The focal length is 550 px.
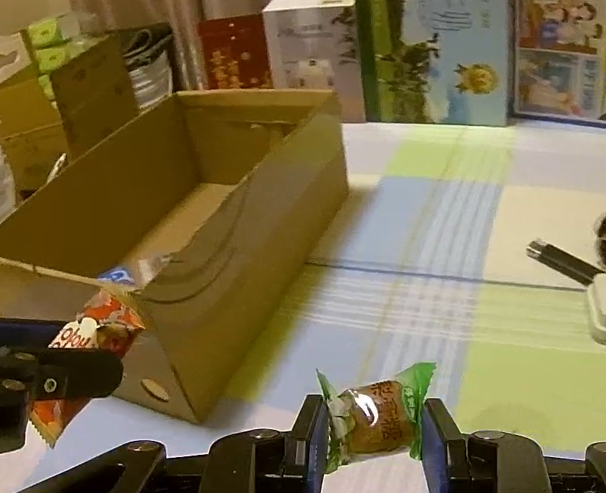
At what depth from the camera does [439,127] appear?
0.749m

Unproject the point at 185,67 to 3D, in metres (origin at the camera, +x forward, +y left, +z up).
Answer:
(1.813, 0.417, 0.618)

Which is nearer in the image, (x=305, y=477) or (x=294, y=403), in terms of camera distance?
(x=305, y=477)

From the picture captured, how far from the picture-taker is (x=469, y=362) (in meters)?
0.403

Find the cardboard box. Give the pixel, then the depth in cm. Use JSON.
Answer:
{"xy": [258, 242], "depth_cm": 44.5}

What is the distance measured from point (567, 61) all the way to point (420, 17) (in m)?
0.212

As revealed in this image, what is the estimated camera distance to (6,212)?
1.219 metres

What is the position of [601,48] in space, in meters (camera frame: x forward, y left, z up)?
(0.624, -0.391, 0.275)

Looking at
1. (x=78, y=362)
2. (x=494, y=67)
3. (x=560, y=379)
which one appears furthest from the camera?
(x=494, y=67)

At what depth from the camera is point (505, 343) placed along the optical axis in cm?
41.0

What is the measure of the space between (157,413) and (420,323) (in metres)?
0.228

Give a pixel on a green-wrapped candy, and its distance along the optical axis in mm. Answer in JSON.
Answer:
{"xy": [375, 416], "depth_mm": 133}

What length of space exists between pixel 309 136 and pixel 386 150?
0.753 ft

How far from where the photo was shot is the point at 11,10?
1.743 meters

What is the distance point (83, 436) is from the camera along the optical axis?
399 millimetres

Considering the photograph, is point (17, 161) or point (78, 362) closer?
point (78, 362)

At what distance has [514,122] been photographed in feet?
2.390

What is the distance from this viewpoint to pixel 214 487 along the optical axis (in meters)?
0.077

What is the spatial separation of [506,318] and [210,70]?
23.34 inches
